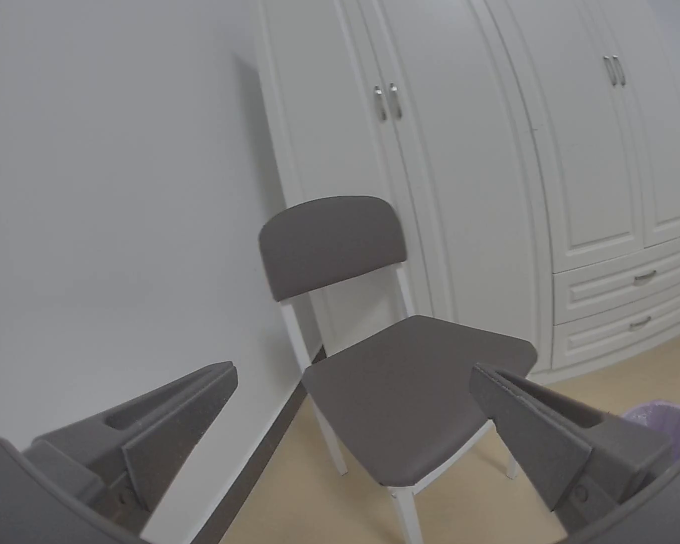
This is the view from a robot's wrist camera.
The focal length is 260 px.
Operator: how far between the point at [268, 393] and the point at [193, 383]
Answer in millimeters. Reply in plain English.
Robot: Estimated: 955mm.
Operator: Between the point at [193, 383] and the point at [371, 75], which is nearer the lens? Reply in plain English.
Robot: Should be the point at [193, 383].
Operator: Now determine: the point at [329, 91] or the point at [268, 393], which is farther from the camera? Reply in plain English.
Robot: The point at [268, 393] is further.
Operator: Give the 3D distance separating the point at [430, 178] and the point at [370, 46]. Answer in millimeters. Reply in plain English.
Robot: Looks like 457mm.
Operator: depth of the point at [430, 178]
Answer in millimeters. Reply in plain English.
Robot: It's 683mm away.
